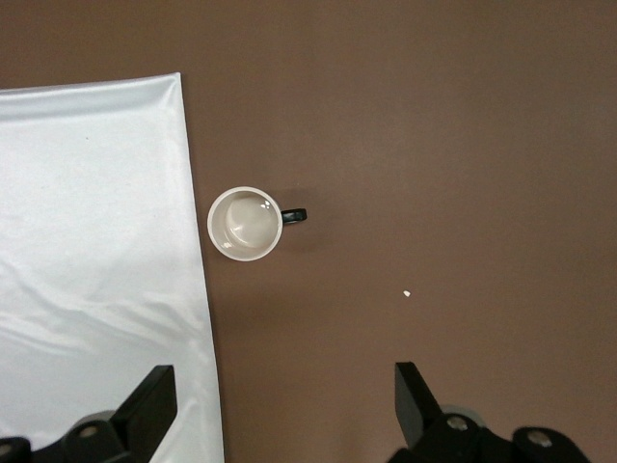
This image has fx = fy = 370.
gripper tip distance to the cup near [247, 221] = 41 cm
